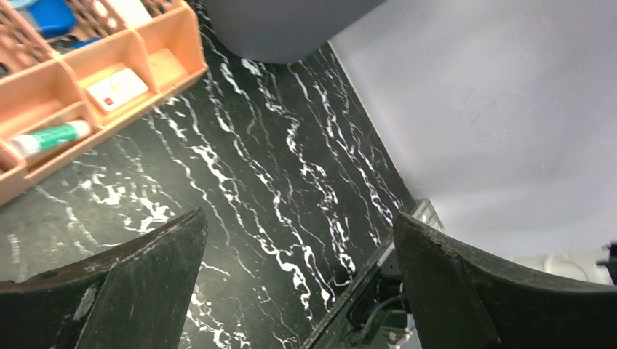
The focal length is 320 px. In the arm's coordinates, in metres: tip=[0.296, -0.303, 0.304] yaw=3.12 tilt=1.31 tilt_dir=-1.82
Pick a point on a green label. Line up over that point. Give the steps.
Green label: at (52, 137)
Going straight down, the gripper lands at: (140, 260)
Error right in the image ≈ -0.105 m
Error up in the image ≈ 0.099 m
Image right, in the arm's axes = (cos(yaw), sin(yaw)) = (cos(3.12), sin(3.12)) = (-1.000, 0.022)
Image up, in the arm's axes = (-sin(yaw), cos(yaw)) = (-0.022, -1.000)
Move = error right · image right + error up · image up = -0.105 · (-1.000, 0.022) + 0.099 · (-0.022, -1.000) = (0.103, -0.101) m
Target = tip + move = (0.296, -0.303) + (0.103, -0.101) = (0.399, -0.404) m
Distance to move = √(0.103² + (-0.101)²) = 0.144 m
Already lined up (within 0.02 m)? 0.144 ≥ 0.02, so no
